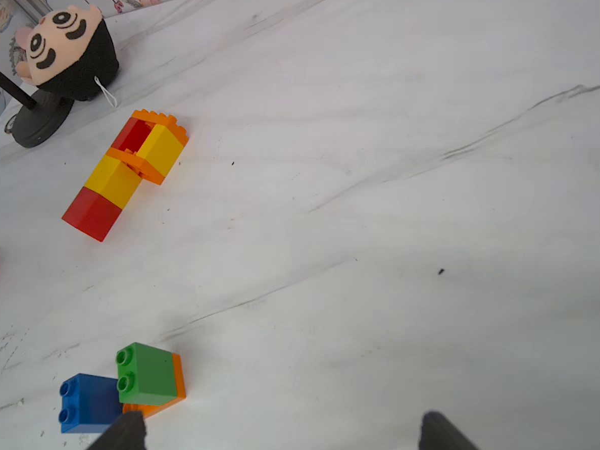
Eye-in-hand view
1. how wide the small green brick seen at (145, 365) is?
1.5 in wide.
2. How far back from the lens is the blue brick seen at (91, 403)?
Roughly 9.1 in.
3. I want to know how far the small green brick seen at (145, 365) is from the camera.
Its depth is about 8.9 in.
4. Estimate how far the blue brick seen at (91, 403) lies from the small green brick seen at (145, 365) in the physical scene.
It's about 1.9 in.
